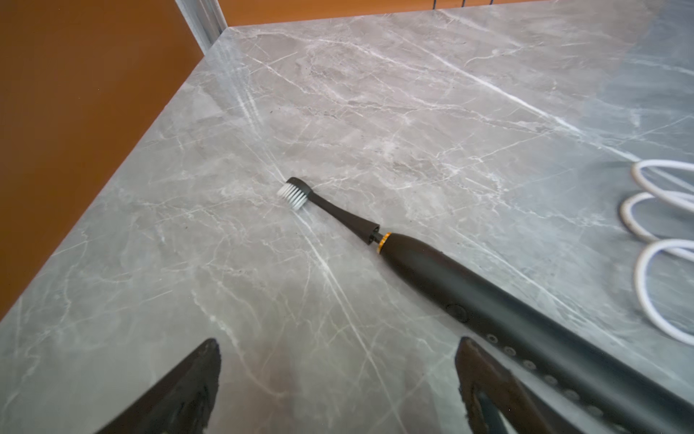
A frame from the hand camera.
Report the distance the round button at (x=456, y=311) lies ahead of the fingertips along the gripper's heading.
21 mm
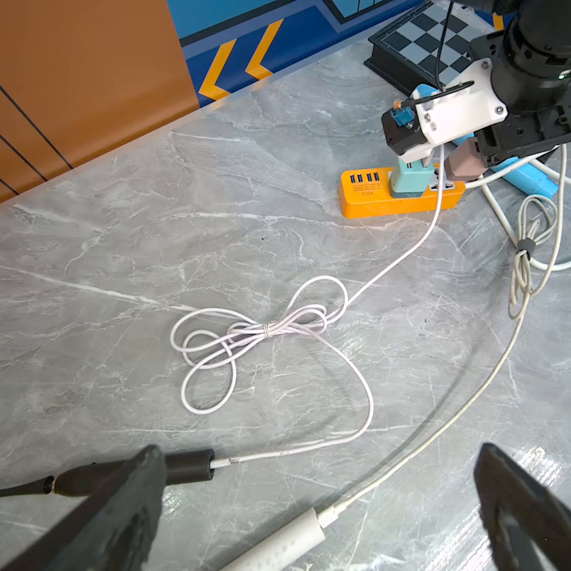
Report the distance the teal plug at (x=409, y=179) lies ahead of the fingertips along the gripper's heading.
315 mm
